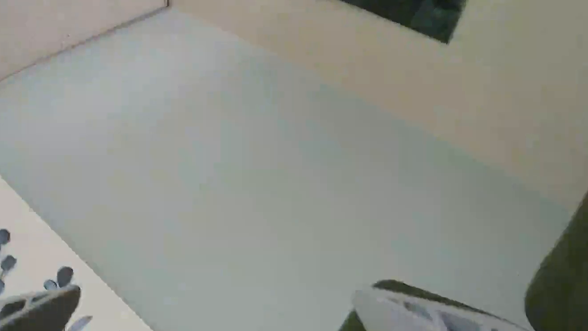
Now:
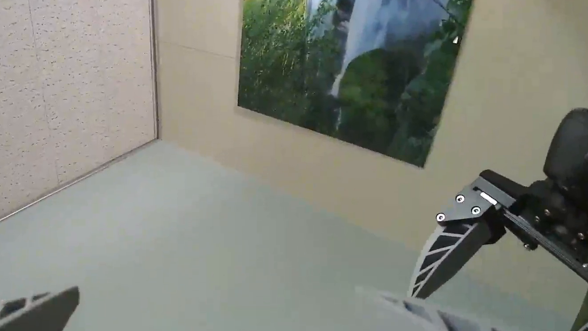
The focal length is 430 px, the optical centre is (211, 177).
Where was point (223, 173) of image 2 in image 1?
[235, 44]
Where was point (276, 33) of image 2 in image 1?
out of view
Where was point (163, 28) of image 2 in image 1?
out of view
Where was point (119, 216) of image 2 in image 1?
[122, 82]
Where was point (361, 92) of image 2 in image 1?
out of view
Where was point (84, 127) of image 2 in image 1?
out of view
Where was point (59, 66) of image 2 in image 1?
out of view
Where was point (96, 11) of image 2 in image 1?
out of view
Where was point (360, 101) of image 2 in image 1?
out of view
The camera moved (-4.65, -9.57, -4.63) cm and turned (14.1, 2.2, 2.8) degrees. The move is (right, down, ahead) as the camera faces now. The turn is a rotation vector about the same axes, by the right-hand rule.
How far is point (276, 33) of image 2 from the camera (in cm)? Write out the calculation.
Same point in image 1: out of view, so can't triangulate
Estimated depth: about 161.7 cm
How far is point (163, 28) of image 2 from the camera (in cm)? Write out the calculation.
Same point in image 1: out of view, so can't triangulate
Estimated depth: about 196.8 cm
